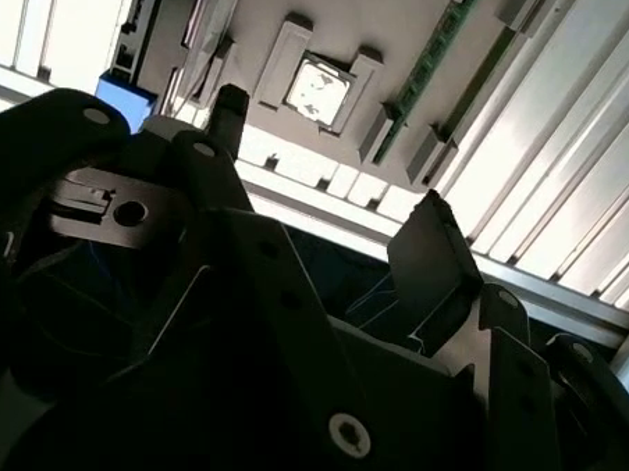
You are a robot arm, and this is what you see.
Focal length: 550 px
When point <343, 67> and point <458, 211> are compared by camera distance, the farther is point <458, 211>.
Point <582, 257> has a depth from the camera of 16.7 inches.
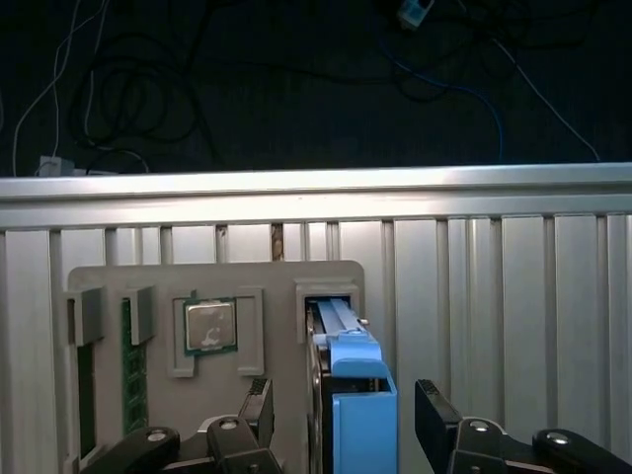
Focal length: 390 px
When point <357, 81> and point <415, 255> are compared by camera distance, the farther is point <357, 81>.
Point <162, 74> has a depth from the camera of 43.0 inches.
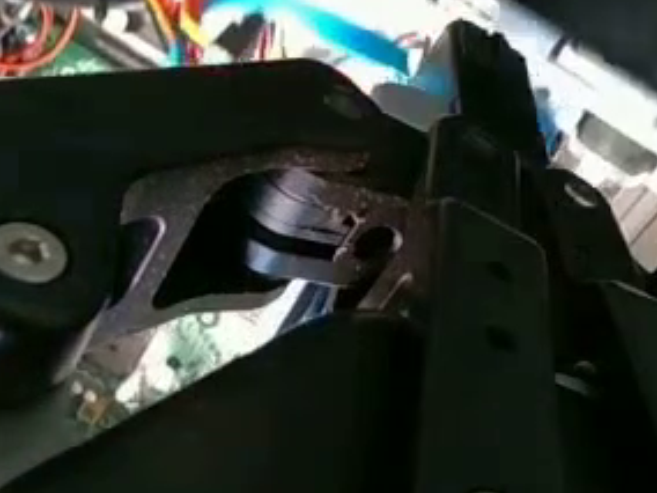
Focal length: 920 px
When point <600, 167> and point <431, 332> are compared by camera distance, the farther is point <600, 167>.
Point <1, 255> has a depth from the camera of 3.0 inches.
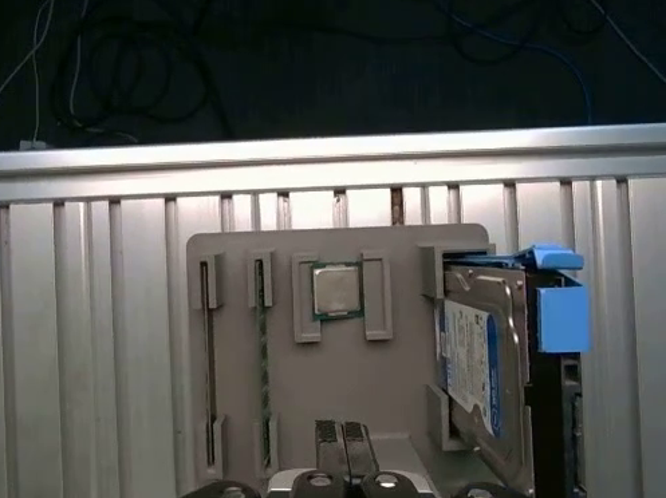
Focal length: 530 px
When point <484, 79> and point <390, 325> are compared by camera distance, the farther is point <484, 79>.
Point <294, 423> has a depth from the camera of 14.3 inches.
